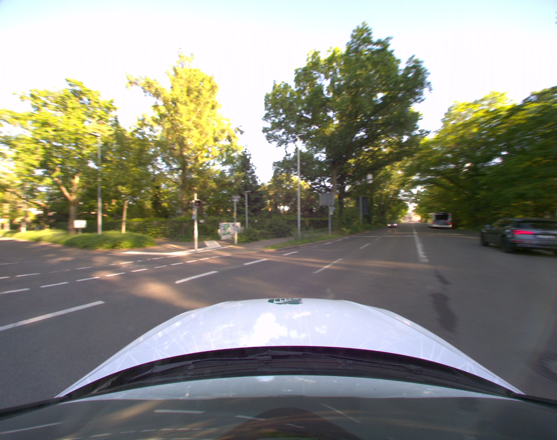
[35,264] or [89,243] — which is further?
[89,243]

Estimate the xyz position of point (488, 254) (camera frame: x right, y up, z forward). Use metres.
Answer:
(8.87, -1.54, 8.99)

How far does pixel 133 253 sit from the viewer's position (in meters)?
12.4

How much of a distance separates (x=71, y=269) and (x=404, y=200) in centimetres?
7750

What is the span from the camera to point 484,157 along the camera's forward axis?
21.8 m

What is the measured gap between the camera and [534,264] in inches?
275

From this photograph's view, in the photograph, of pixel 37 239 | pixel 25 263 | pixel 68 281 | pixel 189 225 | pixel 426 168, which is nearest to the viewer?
pixel 68 281

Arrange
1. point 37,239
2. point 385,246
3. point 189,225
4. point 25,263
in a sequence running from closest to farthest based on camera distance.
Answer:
point 25,263
point 385,246
point 189,225
point 37,239

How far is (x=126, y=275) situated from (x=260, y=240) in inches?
406

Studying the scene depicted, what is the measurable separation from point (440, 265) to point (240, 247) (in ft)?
35.5

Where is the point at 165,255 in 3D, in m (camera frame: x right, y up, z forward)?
(-6.56, -2.00, 11.65)

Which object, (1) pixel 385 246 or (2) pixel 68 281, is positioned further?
(1) pixel 385 246

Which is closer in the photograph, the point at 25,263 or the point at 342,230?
the point at 25,263

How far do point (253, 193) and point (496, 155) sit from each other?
26.3 metres

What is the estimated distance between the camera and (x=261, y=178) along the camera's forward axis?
90.1 ft

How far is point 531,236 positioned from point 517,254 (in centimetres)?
110

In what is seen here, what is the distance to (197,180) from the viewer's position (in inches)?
798

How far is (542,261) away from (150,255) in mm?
17091

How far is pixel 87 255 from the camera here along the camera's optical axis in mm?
11565

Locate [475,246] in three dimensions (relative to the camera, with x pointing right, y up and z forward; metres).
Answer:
(10.97, -1.56, 11.82)

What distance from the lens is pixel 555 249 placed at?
813cm

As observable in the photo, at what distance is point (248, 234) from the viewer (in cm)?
1609

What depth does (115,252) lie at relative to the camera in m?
12.6
